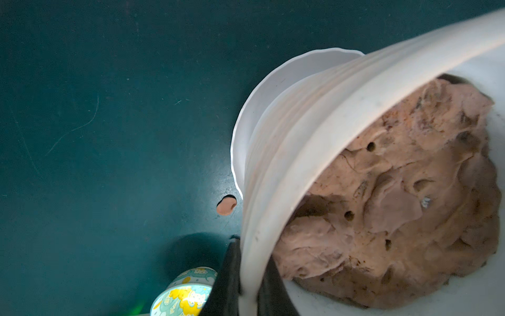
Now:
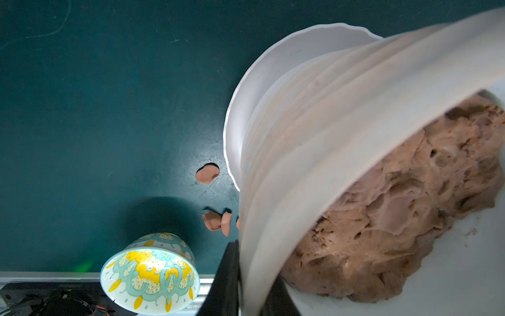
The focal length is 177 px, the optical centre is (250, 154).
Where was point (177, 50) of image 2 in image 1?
[181, 109]
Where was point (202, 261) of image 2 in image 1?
hidden
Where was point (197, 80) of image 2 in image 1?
[201, 128]
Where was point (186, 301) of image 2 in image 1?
out of view
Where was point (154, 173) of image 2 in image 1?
[181, 214]
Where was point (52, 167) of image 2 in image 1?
[101, 225]
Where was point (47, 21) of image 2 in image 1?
[84, 115]
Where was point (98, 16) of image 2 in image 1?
[119, 101]
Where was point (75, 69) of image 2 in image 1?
[107, 144]
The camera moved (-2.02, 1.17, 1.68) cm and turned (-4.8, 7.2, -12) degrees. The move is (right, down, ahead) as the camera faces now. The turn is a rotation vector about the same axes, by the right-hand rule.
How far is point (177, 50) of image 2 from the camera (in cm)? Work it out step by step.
Same point in image 1: (181, 109)
Lens distortion: small, but non-square pixels can throw off triangulation
Depth: about 17.8 cm
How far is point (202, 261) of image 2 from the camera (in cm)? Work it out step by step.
Same point in image 1: hidden, so can't triangulate
Depth: about 30.3 cm
